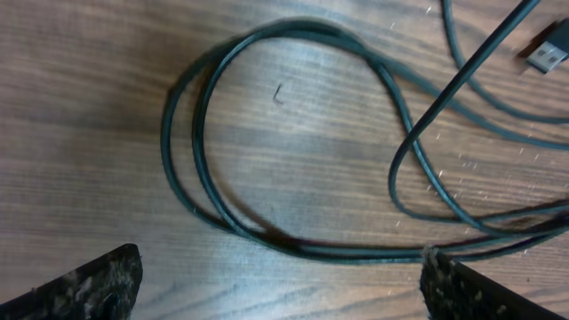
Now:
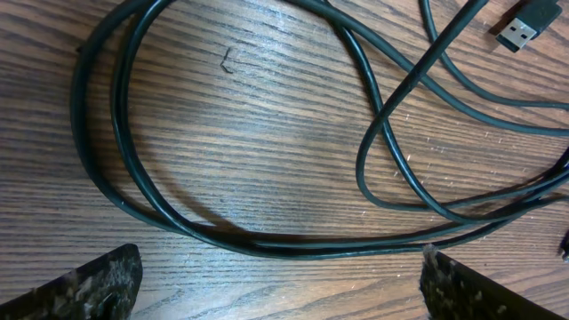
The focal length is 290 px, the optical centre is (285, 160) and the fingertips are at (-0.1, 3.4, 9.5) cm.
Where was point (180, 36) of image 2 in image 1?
[242, 76]
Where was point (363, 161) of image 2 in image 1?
[394, 175]
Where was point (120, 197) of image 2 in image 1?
[193, 204]
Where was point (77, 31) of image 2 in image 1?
[169, 79]
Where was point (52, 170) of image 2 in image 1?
[145, 182]
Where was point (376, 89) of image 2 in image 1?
[406, 113]
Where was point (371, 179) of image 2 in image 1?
[405, 192]
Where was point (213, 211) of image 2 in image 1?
[265, 217]
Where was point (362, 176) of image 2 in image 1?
[394, 189]
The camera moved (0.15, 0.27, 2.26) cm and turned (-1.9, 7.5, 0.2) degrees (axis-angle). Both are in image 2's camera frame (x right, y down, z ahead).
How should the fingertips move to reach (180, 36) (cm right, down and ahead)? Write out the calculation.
Match in image 1: (242, 76)
Lens distortion: small
Corrected for the turn = (242, 76) rotated by (1.9, -7.5, -0.2) degrees = (201, 63)
Disparity in y = 63 - 36 = 27 px
Pixels from centre = 63 - 160 = -97 px
Depth = (focal length × move down - pixels from centre × move ahead) / disparity = (290 × 0.27 - (-97) × 2.26) / 27 = (78.3 - (-219.22)) / 27 = 297.52 / 27 = 11.0 cm
Right of the camera = (x - centre x) × depth / focal length = (180 - 285) × 11.0 / 290 = -4.0 cm
Down from the camera = (y - centre y) × depth / focal length = (36 - 160) × 11.0 / 290 = -4.7 cm
From the fingertips = (right, down, depth) - fingertips = (-4.0, -4.7, 11.0) - (-0.1, 3.4, 9.5) = (-3.9, -8.1, 1.5) cm
Would the fingertips close on that exact spot? no
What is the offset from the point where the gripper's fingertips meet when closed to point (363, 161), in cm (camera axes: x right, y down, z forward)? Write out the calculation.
Match in image 1: (394, 175)
Lens distortion: small, but the parallax is too slight for a reliable depth
Depth by eye ≈ 12.8 cm
Right of the camera = (x - centre x) × depth / focal length = (363 - 285) × 12.8 / 290 = 3.4 cm
Down from the camera = (y - centre y) × depth / focal length = (161 - 160) × 12.8 / 290 = 0.0 cm
From the fingertips = (right, down, depth) - fingertips = (3.4, 0.0, 12.8) - (-0.1, 3.4, 9.5) = (3.5, -3.4, 3.3) cm
Would the fingertips close on that exact spot? no
